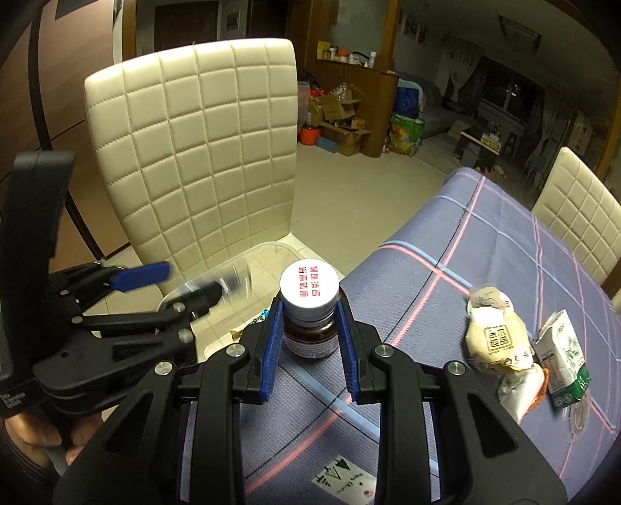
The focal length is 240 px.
Give your best guess for how wide the white cap at pixel x=309, y=282 is.
Options: 2.7 cm | 17.6 cm | 9.4 cm | 5.0 cm
2.7 cm

From where this photo was taken, how far away is the white cap at pixel x=309, y=282?
Options: 11.5 cm | 17.0 cm | 7.8 cm | 5.3 cm
11.5 cm

